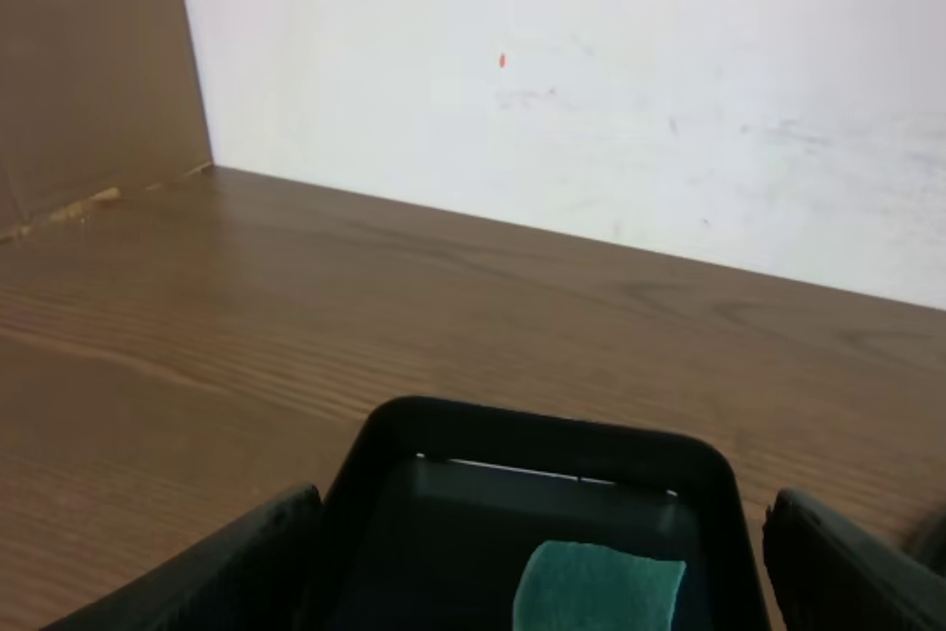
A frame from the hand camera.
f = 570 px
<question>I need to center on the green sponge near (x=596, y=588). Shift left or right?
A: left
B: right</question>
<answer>B: right</answer>
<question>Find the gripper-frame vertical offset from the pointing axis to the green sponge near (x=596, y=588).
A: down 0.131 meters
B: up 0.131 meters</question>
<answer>A: down 0.131 meters</answer>
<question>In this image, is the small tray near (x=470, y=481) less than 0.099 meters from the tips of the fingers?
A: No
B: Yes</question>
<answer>A: No</answer>
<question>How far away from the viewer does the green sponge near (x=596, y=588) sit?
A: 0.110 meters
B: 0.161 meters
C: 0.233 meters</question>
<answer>C: 0.233 meters</answer>
